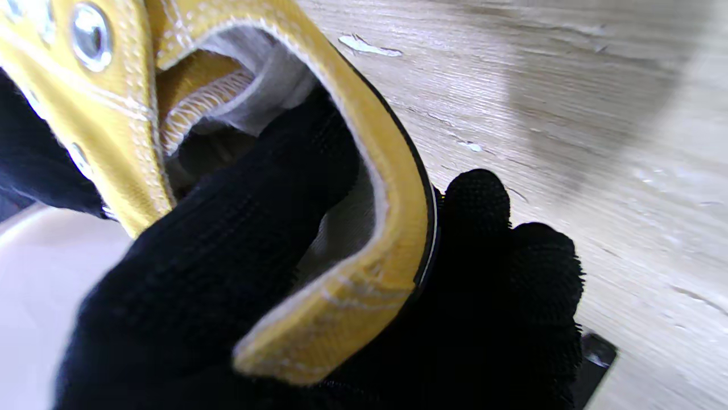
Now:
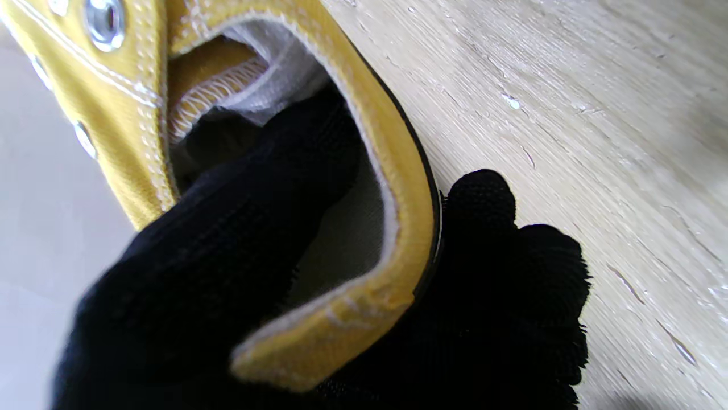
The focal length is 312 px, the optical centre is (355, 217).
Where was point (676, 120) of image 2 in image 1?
[659, 106]
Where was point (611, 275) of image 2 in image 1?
[683, 297]
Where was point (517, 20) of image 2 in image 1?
[439, 72]
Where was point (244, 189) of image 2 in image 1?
on the gripper
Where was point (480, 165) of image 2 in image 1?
hidden
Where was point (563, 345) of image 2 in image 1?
on the gripper
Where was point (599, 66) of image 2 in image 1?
[541, 83]
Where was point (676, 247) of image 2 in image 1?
out of view
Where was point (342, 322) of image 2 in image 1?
moved
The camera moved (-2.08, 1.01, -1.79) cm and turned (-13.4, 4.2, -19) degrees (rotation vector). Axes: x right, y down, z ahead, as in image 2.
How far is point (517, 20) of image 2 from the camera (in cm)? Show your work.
In image 1: (439, 72)
Lens distortion: small
With the camera's turn undone = (439, 72) rotated by (13.4, -4.2, 19) degrees = (485, 15)
Parallax in x = 485 - 517 = -32 px
Pixels from centre = 485 - 355 = 130 px
Depth = (focal length * move right - pixels from centre * move ahead) / parallax = (312 * (-2.08) - 130 * (-1.79)) / (-32) = (-648.96 - (-232.7)) / (-32) = -416.26 / (-32) = 13.0 cm
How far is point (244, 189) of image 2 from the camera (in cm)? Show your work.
In image 1: it moves with the camera, so can't triangulate
Estimated depth ~ 6.9 cm
